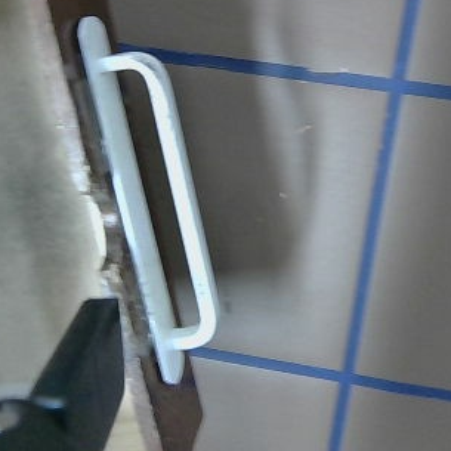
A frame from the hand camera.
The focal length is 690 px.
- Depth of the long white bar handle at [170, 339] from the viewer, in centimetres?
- 36.5cm.
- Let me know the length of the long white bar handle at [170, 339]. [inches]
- 6.2in.
